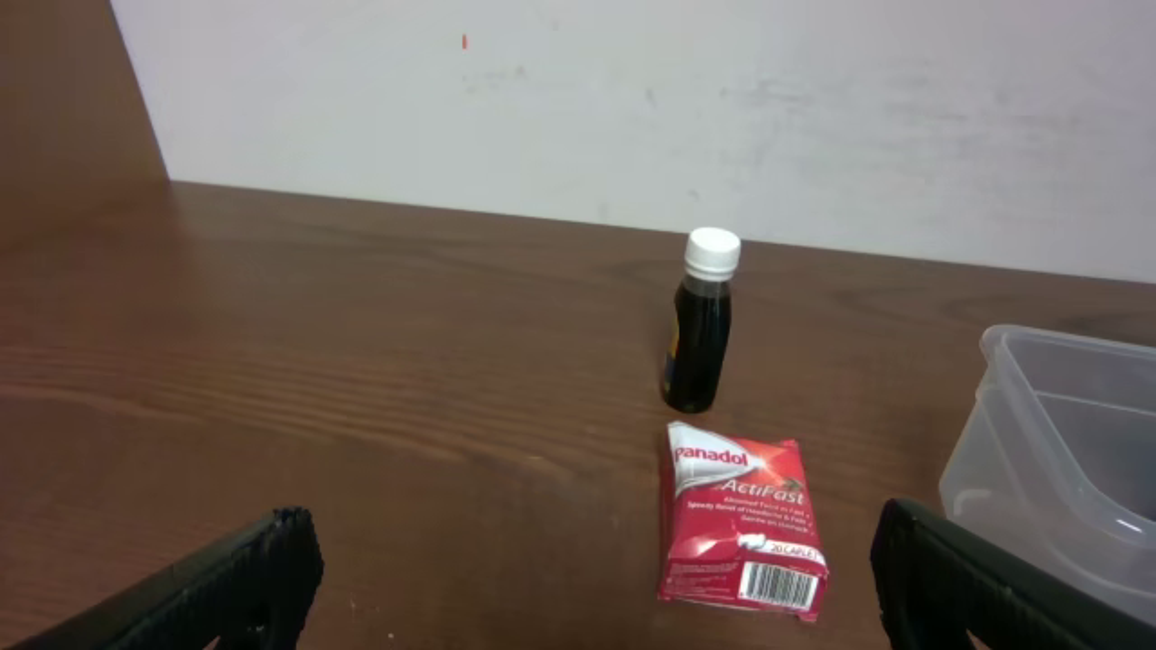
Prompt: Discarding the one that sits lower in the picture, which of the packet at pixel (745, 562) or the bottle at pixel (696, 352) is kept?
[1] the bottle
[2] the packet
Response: 1

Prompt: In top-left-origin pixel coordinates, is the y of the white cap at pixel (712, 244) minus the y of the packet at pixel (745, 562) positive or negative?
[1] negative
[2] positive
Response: 1

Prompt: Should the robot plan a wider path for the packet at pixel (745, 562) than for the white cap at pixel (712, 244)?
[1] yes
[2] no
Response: 1

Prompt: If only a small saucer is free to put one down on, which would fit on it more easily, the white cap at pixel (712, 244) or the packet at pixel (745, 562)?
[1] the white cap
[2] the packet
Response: 1

